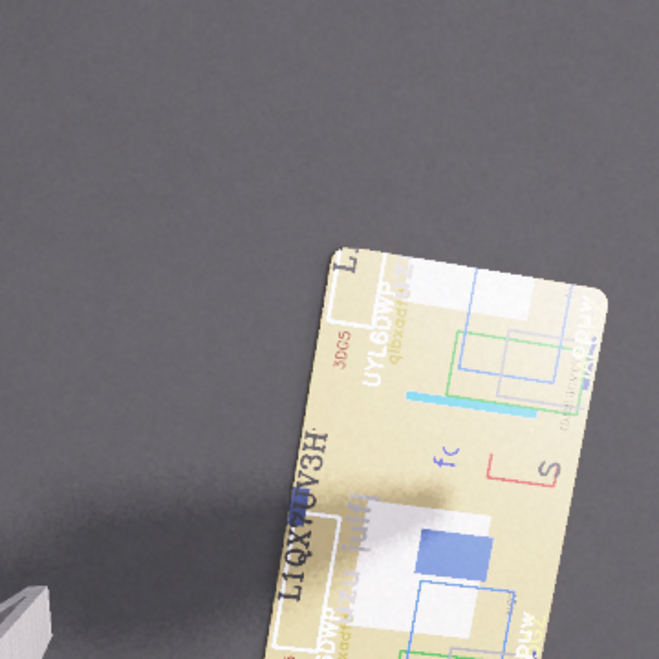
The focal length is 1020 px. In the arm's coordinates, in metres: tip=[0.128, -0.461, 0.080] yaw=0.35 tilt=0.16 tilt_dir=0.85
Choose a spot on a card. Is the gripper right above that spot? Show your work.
Card: at (434, 462)
Going straight down, the gripper lands at: (359, 499)
Offset right in the image: about 0.014 m
Offset up in the image: about 0.007 m
Image right, in the arm's axes = (cos(yaw), sin(yaw)) = (cos(0.35), sin(0.35)) = (0.939, 0.343)
Image up, in the arm's axes = (-sin(yaw), cos(yaw)) = (-0.343, 0.939)
Move = offset right * image right + offset up * image up = 0.014 * (0.939, 0.343) + 0.007 * (-0.343, 0.939) = (0.011, 0.011) m
Goal = tip + move = (0.128, -0.461) + (0.011, 0.011) = (0.139, -0.450) m
Length of the move = sqrt(0.011^2 + 0.011^2) = 0.016 m
Lined up (within 0.02 m)? 0.016 < 0.02, so yes
